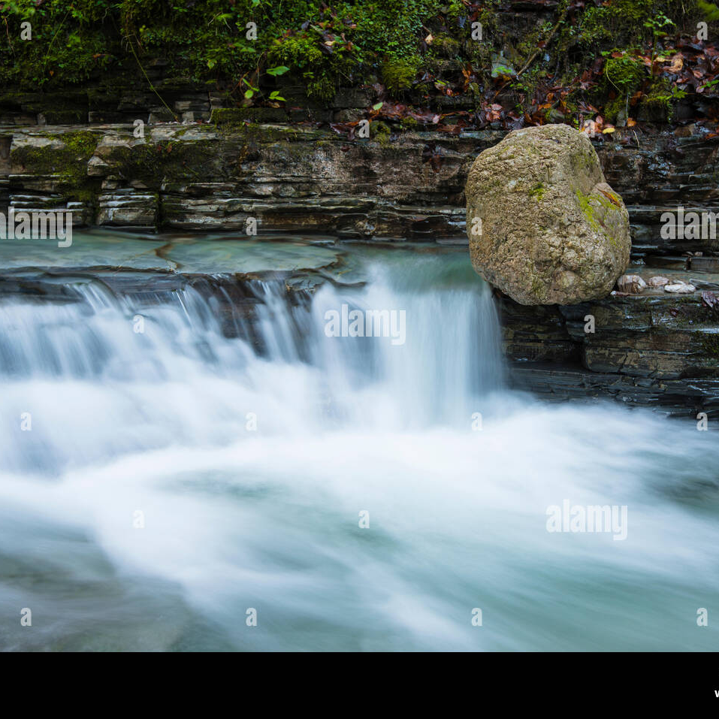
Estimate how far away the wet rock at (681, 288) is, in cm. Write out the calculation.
Edges: (663, 287), (695, 287)
Physical size ≈ 29.2 cm
Size in the image = 695 − 663 = 32 px
Focal length ≈ 700 px
Depth = focal length × physical size / size in the image = 700 × 29.2 / 32 = 638.8 cm
